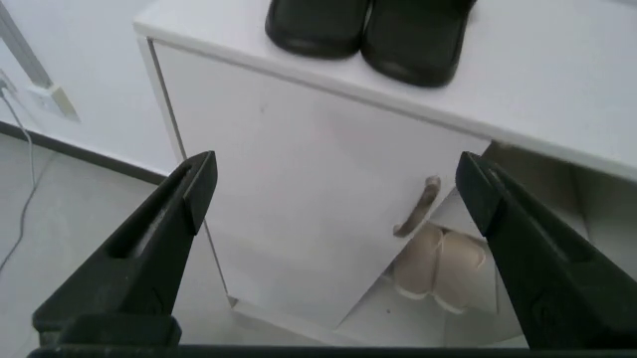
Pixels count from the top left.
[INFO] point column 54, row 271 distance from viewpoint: 84 cm
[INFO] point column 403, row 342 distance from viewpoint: 68 cm
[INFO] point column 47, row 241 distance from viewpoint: 88 cm
